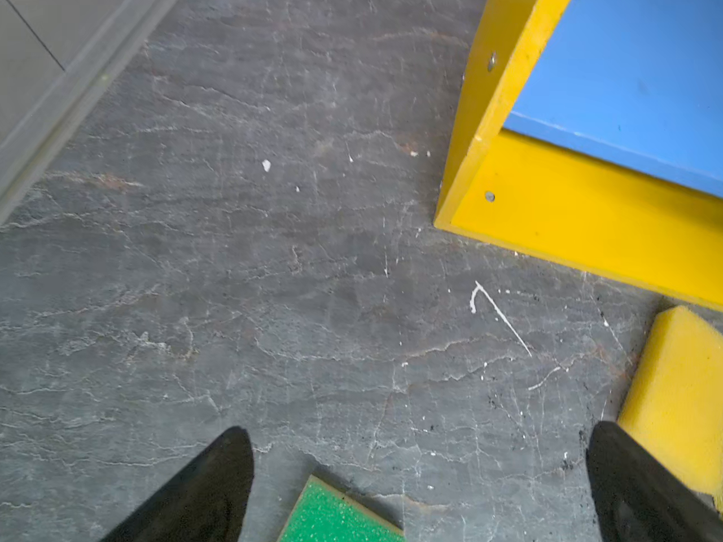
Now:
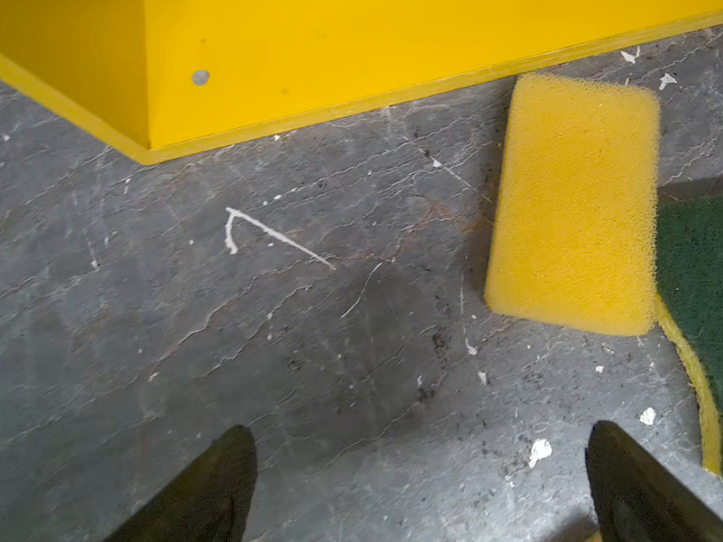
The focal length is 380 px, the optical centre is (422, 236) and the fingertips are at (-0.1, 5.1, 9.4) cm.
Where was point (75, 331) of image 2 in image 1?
[363, 308]
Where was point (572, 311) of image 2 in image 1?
[680, 461]
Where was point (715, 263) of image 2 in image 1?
out of view
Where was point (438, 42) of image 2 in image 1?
[629, 252]
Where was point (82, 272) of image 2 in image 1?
[377, 272]
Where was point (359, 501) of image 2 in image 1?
[511, 513]
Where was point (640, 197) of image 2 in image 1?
out of view
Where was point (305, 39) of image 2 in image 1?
[554, 207]
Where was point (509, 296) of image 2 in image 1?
[648, 433]
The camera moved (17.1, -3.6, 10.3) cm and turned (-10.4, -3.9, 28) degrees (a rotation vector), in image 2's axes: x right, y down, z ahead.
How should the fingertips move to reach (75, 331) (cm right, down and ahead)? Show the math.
Same point in image 1: (363, 308)
Lens distortion: small
With the camera's turn undone = (363, 308) rotated by (10.4, 3.9, -28) degrees = (413, 253)
Shift in x = 413 - 75 = 338 px
Pixels from centre = 413 - 422 = -9 px
Depth = (focal length * move right - pixels from centre * move ahead) / shift = (380 * 17.1 - (-9) * 10.3) / 338 = (6498 - (-92.7)) / 338 = 6590.7 / 338 = 19.5 cm
Right of the camera ≈ -17.9 cm
Down from the camera ≈ 4.6 cm
Offset = (right, down, depth) - fingertips = (-17.9, 4.6, 19.5) - (-0.1, 5.1, 9.4) = (-17.8, -0.5, 10.1) cm
Is that point where the fingertips would close? no
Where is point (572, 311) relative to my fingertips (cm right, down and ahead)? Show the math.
Same point in image 1: (680, 461)
Lens distortion: small
With the camera's turn undone = (680, 461) rotated by (10.4, 3.9, -28) degrees = (763, 240)
Shift in x = 763 - 572 = 191 px
Pixels from centre = 763 - 422 = 341 px
Depth = (focal length * move right - pixels from centre * move ahead) / shift = (380 * 17.1 - 341 * 10.3) / 191 = (6498 - 3512.3) / 191 = 2985.7 / 191 = 15.6 cm
Right of the camera ≈ 6.2 cm
Down from the camera ≈ 2.9 cm
Offset = (right, down, depth) - fingertips = (6.2, 2.9, 15.6) - (-0.1, 5.1, 9.4) = (6.3, -2.2, 6.2) cm
Is that point where the fingertips would close? no
